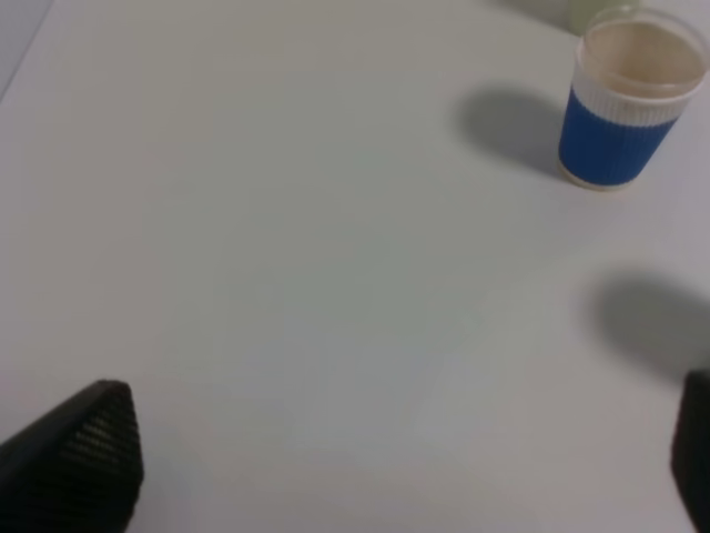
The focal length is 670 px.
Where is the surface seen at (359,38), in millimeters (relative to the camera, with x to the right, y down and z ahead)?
(6, -207, 625)

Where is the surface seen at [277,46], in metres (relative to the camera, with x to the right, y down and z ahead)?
(-0.069, -0.197, 0.618)

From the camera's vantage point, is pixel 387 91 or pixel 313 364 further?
pixel 387 91

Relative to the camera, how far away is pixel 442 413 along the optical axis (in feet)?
1.256

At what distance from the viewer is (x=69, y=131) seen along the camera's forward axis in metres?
0.545

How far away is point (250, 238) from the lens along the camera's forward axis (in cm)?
47.0

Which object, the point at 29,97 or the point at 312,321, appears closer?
the point at 312,321

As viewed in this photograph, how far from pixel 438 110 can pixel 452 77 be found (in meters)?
0.047

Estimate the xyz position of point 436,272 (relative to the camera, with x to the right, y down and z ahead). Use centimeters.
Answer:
(5.5, 0.7, 45.0)

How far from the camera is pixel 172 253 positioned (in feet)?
1.515

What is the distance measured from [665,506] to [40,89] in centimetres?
55.6

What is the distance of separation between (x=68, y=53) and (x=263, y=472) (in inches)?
17.44

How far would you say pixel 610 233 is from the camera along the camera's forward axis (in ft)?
1.547

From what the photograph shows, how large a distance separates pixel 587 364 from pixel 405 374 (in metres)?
0.108

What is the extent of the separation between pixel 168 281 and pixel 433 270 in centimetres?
17.6

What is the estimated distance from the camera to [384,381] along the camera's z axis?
39.6cm

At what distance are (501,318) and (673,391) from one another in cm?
10.4

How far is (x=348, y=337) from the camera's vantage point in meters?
0.416

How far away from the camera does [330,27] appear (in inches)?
25.09

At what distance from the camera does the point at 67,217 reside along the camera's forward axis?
1.588ft

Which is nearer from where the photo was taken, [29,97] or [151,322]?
[151,322]
